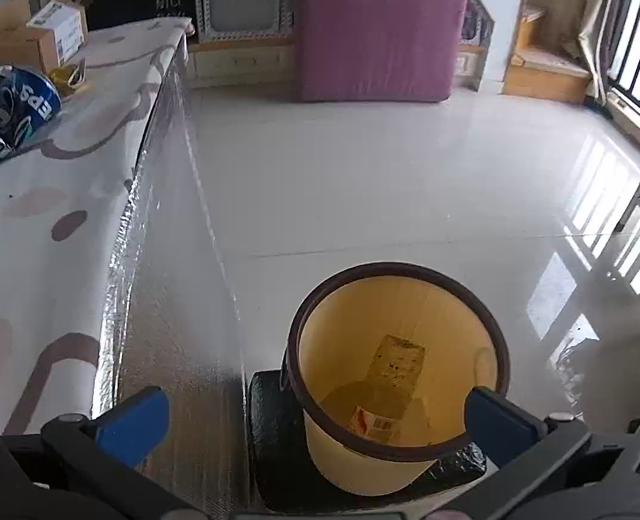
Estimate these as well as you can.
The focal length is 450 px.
1. Tell me the distance from the viewpoint to point <456, 150>.
5.6 ft
2. How far do you reckon point <480, 22> is from point <417, 154>?
2.9 ft
3. Range to point <297, 91>?
6.1 ft
4. Is point <410, 466> nearer the camera than point <610, 334> is?
yes
